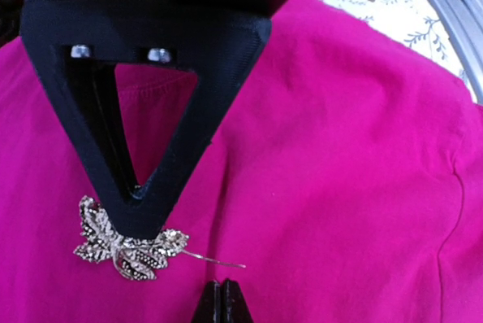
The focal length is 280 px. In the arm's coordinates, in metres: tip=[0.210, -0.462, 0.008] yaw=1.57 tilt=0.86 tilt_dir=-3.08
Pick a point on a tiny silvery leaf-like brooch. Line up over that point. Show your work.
Tiny silvery leaf-like brooch: at (137, 258)
Where the gripper would land: (221, 291)
Offset right in the image ≈ -0.033 m
Offset up in the image ≈ 0.012 m
Image right, in the arm's axes = (cos(yaw), sin(yaw)) = (cos(1.57), sin(1.57)) = (0.001, 1.000)
Image up, in the arm's axes = (-sin(yaw), cos(yaw)) = (-1.000, 0.001)
Move = offset right · image right + offset up · image up = -0.033 · (0.001, 1.000) + 0.012 · (-1.000, 0.001) = (-0.012, -0.033) m
Target = tip + move = (0.210, -0.462) + (-0.012, -0.033) = (0.198, -0.495) m
Distance to move = √((-0.012)² + (-0.033)²) = 0.035 m
Lined up before the move (within 0.02 m)? 0.035 ≥ 0.02, so no
